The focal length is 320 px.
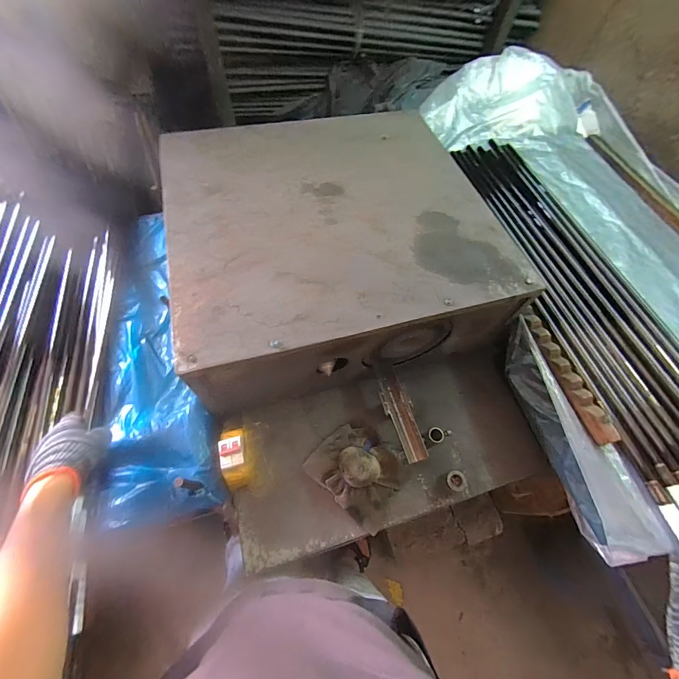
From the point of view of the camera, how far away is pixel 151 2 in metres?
0.76

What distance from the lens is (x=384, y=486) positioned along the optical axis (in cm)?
53.4

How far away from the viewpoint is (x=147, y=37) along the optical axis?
31.31 inches

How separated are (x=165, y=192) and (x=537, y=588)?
4.613 feet

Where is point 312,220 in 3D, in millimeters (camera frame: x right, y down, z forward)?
(-45, -201, 532)

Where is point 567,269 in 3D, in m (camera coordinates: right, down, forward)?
(0.455, -0.139, 0.629)

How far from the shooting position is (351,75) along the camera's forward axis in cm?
93.7

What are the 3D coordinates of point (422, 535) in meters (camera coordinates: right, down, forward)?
(0.265, 0.628, 1.008)

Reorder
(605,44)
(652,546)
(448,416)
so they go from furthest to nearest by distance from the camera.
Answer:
(605,44) → (448,416) → (652,546)

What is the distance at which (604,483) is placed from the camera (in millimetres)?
460

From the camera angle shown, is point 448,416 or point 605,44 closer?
point 448,416

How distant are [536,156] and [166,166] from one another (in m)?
0.84

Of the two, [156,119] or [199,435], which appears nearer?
[199,435]

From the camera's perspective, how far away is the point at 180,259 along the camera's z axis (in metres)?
0.48

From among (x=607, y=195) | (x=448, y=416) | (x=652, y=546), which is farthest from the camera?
(x=607, y=195)

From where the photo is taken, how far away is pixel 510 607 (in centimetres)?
97.5

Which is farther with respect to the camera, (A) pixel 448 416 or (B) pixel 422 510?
(A) pixel 448 416

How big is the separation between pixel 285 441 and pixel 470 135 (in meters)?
0.87

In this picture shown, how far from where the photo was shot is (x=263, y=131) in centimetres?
64.0

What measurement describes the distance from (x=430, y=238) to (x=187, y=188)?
0.43 meters

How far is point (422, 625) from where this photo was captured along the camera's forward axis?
1023 millimetres

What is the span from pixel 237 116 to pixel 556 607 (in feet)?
5.57

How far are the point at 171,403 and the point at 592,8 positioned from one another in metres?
1.37
